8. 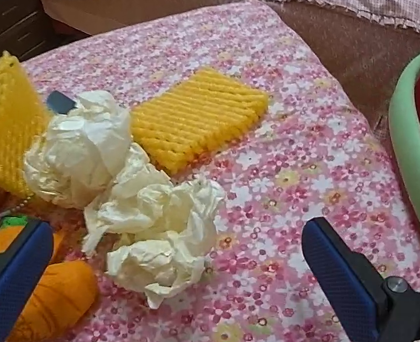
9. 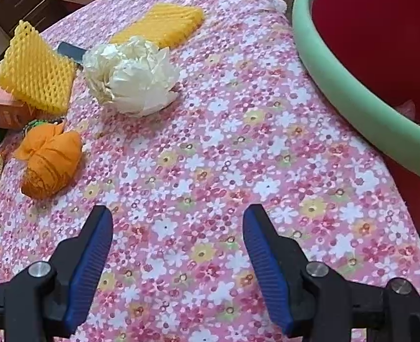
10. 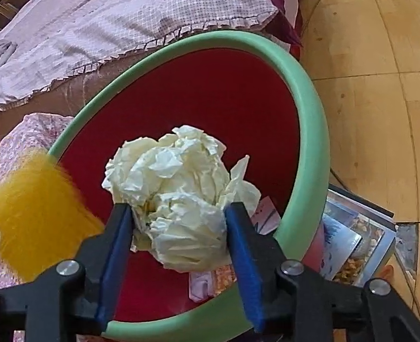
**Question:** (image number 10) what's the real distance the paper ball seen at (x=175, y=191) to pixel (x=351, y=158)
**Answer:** 75.8 cm

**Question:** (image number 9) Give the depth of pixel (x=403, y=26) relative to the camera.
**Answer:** 26.5 cm

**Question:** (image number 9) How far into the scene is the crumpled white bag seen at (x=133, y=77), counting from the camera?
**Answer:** 19.0 cm

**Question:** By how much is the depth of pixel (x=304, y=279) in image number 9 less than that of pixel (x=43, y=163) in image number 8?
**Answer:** 6.5 cm

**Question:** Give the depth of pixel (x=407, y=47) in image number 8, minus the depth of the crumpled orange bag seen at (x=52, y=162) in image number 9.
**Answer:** 25.0 cm

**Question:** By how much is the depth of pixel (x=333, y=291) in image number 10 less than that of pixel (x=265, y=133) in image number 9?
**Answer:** 10.2 cm

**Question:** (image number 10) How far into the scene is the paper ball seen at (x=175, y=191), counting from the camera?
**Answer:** 11.6 cm

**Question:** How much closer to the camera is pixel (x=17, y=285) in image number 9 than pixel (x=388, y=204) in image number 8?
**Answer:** 7.4 cm

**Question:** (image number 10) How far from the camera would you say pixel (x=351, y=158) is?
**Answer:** 76.0 cm

